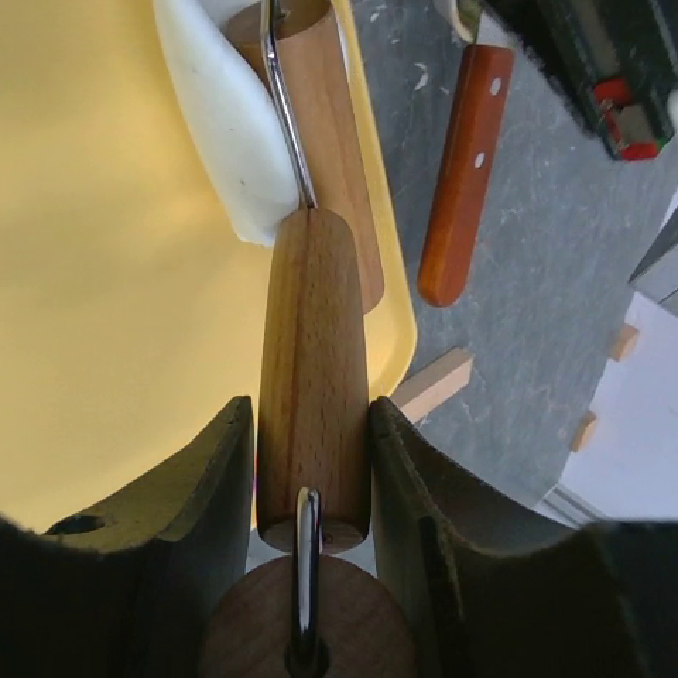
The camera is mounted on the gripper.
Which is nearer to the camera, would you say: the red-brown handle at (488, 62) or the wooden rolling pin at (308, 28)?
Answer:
the wooden rolling pin
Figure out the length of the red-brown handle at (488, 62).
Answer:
4.4 inches
